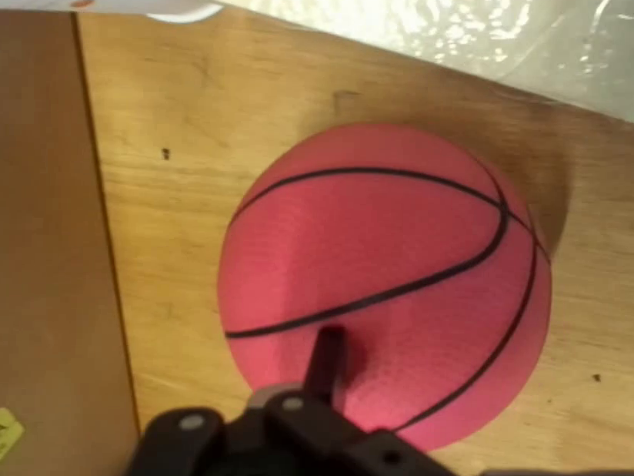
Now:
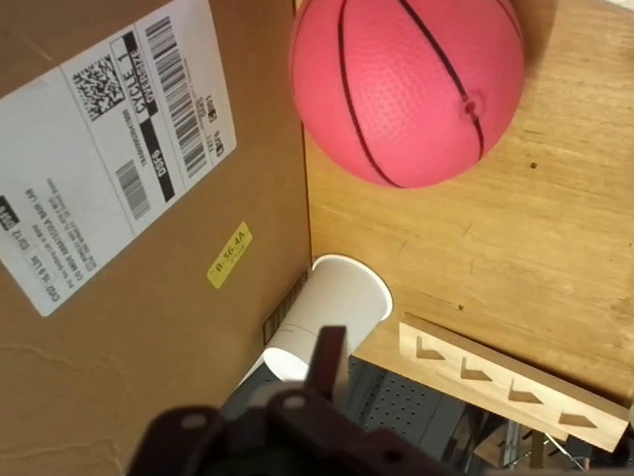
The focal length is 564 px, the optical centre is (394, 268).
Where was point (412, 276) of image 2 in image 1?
hidden
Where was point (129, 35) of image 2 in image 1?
out of view
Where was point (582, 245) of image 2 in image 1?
hidden
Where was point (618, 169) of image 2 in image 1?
hidden
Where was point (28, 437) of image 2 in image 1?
out of view
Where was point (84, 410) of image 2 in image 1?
out of view
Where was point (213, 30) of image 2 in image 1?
out of view
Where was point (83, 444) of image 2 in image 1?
out of view
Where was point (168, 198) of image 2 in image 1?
out of view
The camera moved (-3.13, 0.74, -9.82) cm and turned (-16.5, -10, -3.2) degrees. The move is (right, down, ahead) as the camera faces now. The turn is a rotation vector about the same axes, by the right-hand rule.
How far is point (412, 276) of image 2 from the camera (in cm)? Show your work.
Same point in image 1: hidden, so can't triangulate
Estimated depth ≈ 50.3 cm
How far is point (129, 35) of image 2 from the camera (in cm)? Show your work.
Same point in image 1: out of view, so can't triangulate
Estimated depth ≈ 25.3 cm
